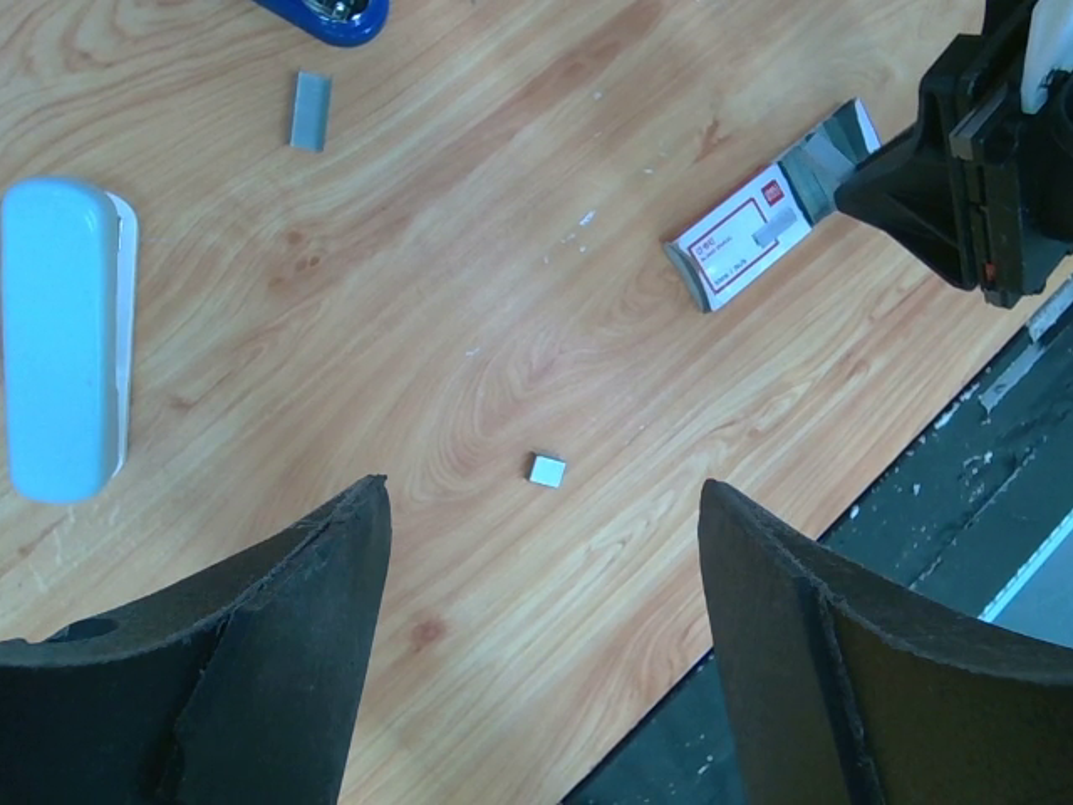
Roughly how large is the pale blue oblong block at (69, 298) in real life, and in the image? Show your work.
Real size: about 10.4 cm
Opposite edges: (69, 180), (69, 503)
Apparent size = 503 - 180 = 323 px
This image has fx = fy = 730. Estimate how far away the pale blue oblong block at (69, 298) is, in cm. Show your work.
Depth = focal length * real size / apparent size = 730 * 10.4 / 323 = 23.5 cm
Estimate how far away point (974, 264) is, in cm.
27.3
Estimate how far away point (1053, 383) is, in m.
0.433
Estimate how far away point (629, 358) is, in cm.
34.1
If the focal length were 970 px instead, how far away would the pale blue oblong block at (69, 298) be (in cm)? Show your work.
Depth = focal length * real size / apparent size = 970 * 10.4 / 323 = 31.2 cm
